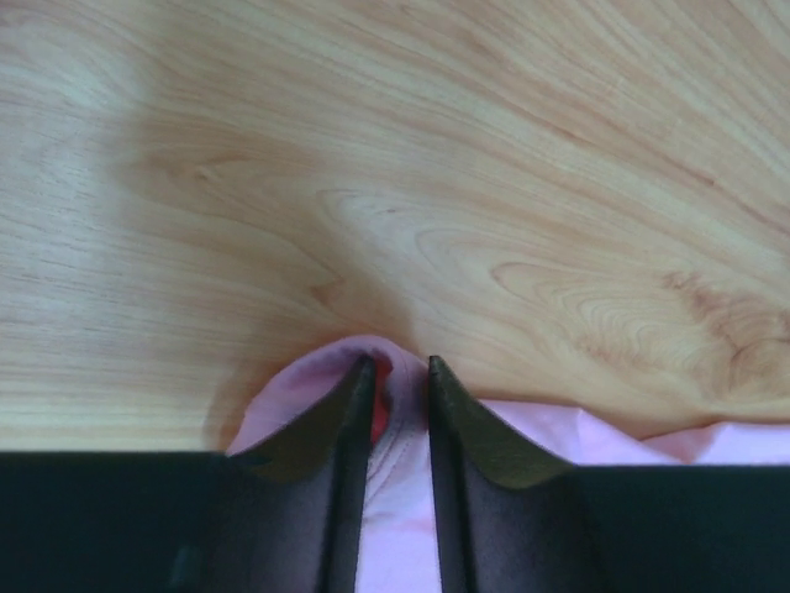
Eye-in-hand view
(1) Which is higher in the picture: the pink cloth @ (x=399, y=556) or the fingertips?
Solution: the fingertips
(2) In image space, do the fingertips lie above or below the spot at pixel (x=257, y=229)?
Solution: below
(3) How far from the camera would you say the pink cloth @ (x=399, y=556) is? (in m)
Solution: ~0.216 metres
